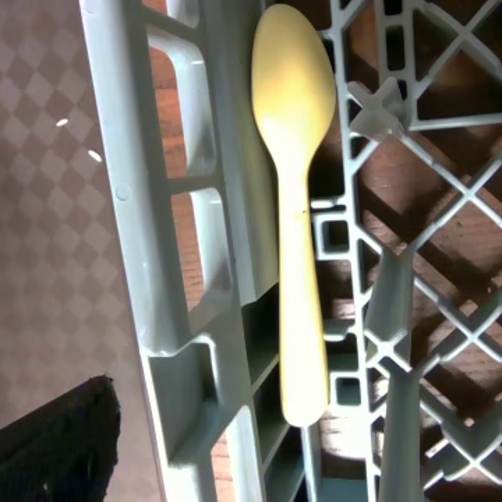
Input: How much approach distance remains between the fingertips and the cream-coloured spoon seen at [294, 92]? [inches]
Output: 3.4in
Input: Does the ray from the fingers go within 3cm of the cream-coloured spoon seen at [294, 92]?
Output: no
